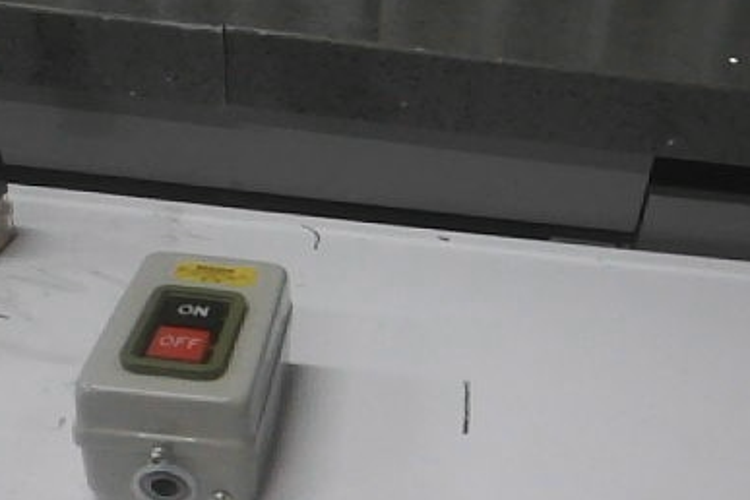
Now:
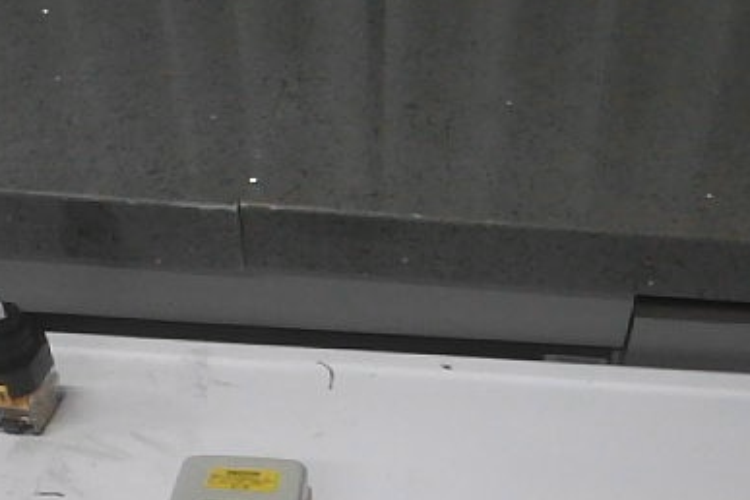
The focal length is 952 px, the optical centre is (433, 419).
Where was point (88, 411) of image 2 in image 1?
[43, 250]
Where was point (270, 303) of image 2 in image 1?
[253, 160]
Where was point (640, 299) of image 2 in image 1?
[657, 168]
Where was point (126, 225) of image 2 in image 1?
[99, 46]
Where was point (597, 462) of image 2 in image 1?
[609, 326]
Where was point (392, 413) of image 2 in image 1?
[383, 273]
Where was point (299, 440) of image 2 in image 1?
hidden
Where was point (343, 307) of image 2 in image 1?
[334, 168]
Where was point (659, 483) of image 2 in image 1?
[678, 348]
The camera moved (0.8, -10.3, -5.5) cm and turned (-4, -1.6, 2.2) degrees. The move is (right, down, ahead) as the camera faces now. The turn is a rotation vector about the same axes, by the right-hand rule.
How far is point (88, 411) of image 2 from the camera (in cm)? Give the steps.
Match in image 1: (43, 250)
Lens distortion: small
Without the rotation = (43, 250) rotated by (4, 1.6, -2.2) degrees = (61, 198)
Parallax in y = 198 - 411 = -213 px
Pixels from centre = 198 - 419 = -221 px
Depth = (focal length * move down - pixels from centre * move ahead) / parallax = (952 * (-10.3) - (-221) * (-5.5)) / (-213) = (-9805.6 - 1215.5) / (-213) = -11021.1 / (-213) = 51.7 cm
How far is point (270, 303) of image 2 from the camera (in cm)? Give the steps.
Match in image 1: (253, 160)
Lens distortion: small
Without the rotation = (253, 160) rotated by (4, 1.6, -2.2) degrees = (266, 95)
Parallax in y = 95 - 303 = -208 px
Pixels from centre = 95 - 419 = -324 px
Depth = (focal length * move down - pixels from centre * move ahead) / parallax = (952 * (-10.3) - (-324) * (-5.5)) / (-208) = (-9805.6 - 1782) / (-208) = -11587.6 / (-208) = 55.7 cm
